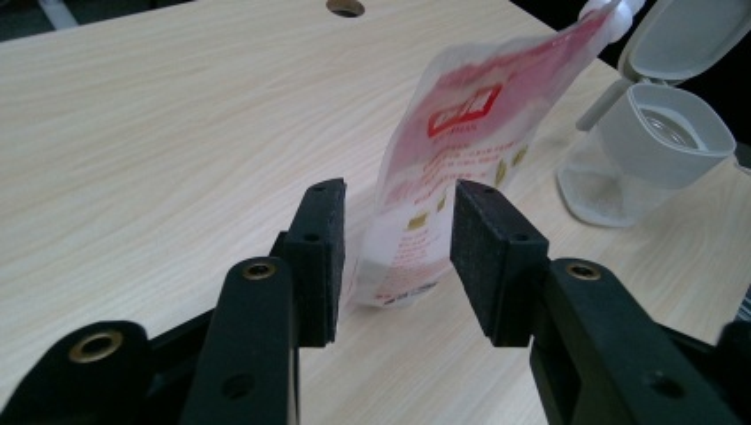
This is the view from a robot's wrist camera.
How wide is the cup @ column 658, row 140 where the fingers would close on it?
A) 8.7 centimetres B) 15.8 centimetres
A) 8.7 centimetres

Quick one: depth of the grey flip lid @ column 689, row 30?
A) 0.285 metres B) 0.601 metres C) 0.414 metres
A) 0.285 metres

